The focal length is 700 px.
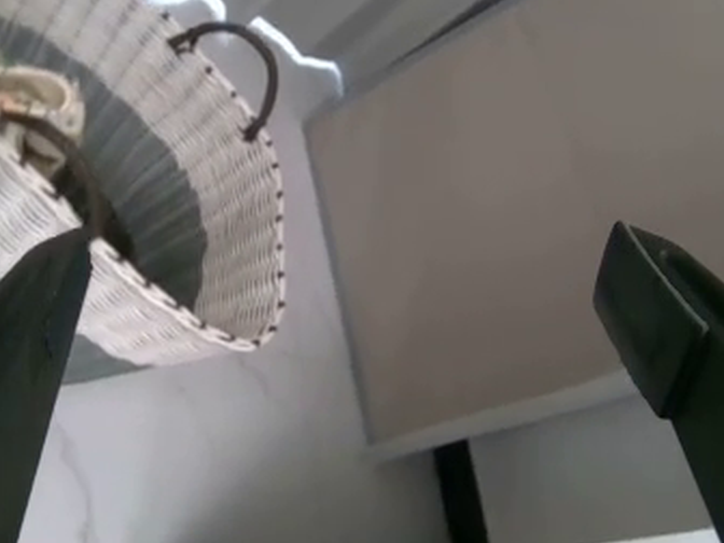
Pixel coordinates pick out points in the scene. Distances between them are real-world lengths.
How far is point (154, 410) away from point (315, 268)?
1.761 ft

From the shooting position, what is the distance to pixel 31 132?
1.858 feet

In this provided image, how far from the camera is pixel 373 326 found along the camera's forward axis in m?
1.509

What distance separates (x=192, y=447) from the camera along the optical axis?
113.5 centimetres

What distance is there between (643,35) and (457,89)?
1.213ft

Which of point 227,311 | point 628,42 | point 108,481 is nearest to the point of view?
point 227,311

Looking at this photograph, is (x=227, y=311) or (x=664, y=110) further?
(x=664, y=110)

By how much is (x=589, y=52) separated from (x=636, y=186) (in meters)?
0.279

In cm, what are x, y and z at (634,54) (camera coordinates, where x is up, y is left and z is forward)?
(38.4, -47.7, 128.3)

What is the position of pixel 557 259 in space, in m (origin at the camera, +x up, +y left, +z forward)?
(0.022, -0.347, 1.308)

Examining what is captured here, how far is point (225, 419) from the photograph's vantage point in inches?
47.40

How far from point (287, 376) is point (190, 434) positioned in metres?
0.261

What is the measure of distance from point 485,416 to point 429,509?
321 mm

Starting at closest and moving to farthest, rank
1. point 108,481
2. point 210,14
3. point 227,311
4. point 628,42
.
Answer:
1. point 227,311
2. point 108,481
3. point 628,42
4. point 210,14

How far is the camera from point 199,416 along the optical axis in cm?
116.5

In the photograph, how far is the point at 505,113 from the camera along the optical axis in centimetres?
142.2

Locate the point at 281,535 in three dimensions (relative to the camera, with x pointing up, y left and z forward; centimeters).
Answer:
(-46.0, 14.5, 121.3)

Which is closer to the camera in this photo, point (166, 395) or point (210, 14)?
point (166, 395)

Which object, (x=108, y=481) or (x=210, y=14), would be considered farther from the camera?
(x=210, y=14)

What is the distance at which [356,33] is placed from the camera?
183.9 centimetres

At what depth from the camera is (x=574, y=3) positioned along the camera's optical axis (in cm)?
137.2

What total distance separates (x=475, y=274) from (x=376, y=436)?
388 mm

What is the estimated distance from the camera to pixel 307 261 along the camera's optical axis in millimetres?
1508
